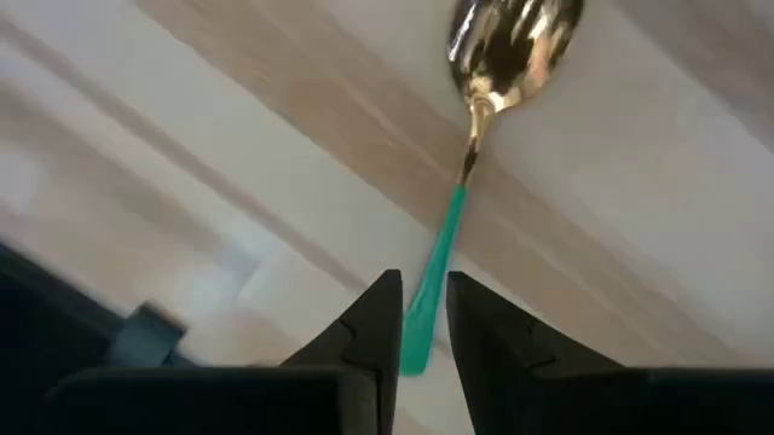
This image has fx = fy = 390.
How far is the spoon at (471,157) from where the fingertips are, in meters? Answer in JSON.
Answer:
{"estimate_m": 0.050}
